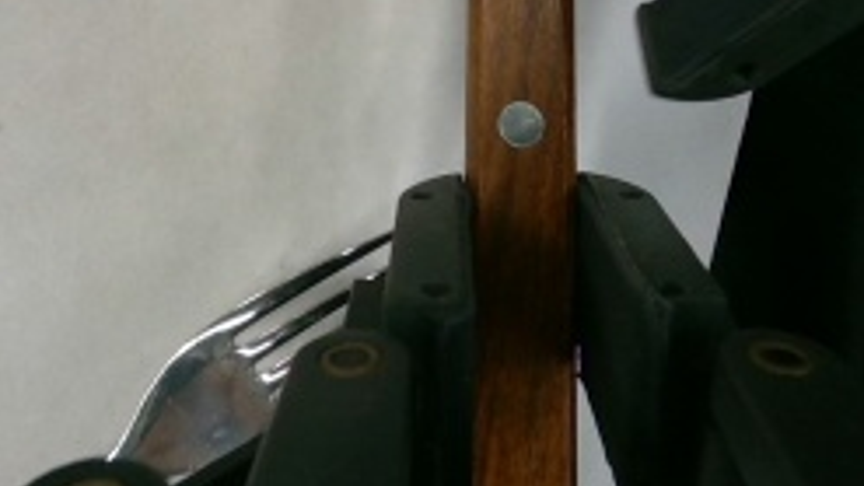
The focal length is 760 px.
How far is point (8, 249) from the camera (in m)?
0.136
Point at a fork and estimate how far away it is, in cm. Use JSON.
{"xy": [204, 414], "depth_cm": 13.9}
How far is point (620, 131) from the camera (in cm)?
16.0
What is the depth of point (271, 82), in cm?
14.6
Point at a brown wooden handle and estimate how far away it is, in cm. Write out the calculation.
Pixel: (522, 176)
Endpoints: (477, 209), (571, 209)
Size in the image = 571 - 477 = 94 px
True size: about 1.1 cm
Depth = focal length * true size / size in the image = 760 * 1.1 / 94 = 8.9 cm
